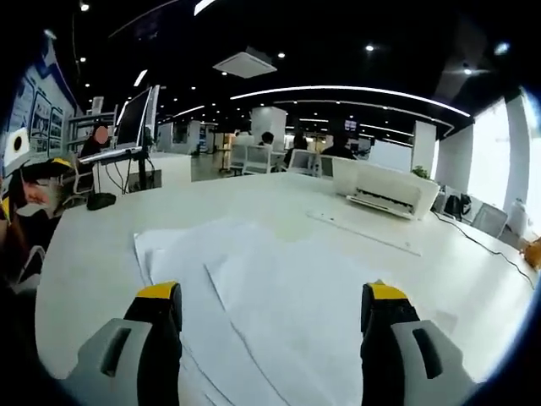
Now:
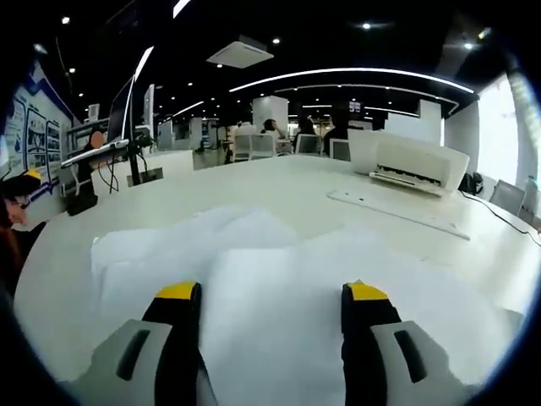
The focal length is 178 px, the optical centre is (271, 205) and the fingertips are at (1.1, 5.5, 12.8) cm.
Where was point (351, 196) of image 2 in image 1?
[325, 216]
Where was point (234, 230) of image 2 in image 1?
[228, 239]
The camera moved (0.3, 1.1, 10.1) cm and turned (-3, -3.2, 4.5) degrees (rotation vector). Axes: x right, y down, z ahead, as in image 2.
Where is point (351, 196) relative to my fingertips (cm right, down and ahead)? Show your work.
In image 1: (325, 216)
Lens distortion: too large to triangulate
Depth by eye: about 32.3 cm
Right of the camera: about 15.6 cm
Down from the camera: about -1.7 cm
From the fingertips = (right, down, depth) - fingertips = (15.6, -1.7, 32.3) - (1.1, 5.5, 12.8) = (14.5, -7.2, 19.5) cm
If I closed now, would that point be between the fingertips? no
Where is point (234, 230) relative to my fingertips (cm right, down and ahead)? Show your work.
In image 1: (228, 239)
Lens distortion: small
Corrected for the turn = (228, 239) rotated by (3, 3.2, -4.5) degrees = (241, 232)
Disparity in x = 241 - 234 = 7 px, too small to triangulate
Depth by eye: about 19.9 cm
Right of the camera = (x - centre x) * depth / focal length = (234 - 271) * 19.9 / 178 = -4.1 cm
Down from the camera = (y - centre y) * depth / focal length = (230 - 205) * 19.9 / 178 = 2.8 cm
From the fingertips = (right, down, depth) - fingertips = (-4.1, 2.8, 19.9) - (1.1, 5.5, 12.8) = (-5.2, -2.7, 7.1) cm
If I closed now, would that point be between the fingertips? no
